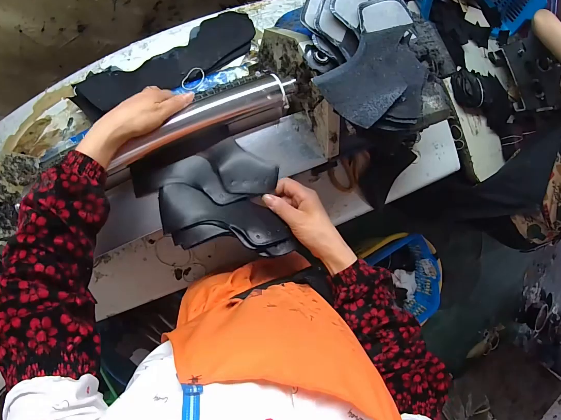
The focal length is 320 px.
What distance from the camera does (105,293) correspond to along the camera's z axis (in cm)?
56.1

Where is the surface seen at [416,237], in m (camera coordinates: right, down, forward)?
(0.551, 0.095, 1.187)

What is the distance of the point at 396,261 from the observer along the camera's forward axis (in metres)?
1.29

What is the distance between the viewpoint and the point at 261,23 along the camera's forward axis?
23.69 inches

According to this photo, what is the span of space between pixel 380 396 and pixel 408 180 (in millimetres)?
568

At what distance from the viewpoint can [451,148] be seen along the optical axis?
720 millimetres

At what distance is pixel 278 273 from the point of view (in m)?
0.50

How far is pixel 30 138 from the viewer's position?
489mm

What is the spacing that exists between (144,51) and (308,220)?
1.539 ft

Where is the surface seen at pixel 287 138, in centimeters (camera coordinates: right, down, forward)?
(1.3, -10.5, 46.1)

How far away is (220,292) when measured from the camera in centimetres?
43.7

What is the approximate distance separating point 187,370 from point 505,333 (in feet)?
8.12

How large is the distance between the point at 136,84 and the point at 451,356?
205.5 centimetres

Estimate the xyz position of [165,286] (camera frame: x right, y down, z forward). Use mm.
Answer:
(-227, 152, 587)

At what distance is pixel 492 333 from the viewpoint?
1.69 metres

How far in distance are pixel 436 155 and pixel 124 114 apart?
68.6cm

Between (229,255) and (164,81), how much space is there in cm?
35.8

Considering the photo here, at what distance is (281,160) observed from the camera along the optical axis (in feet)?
1.50
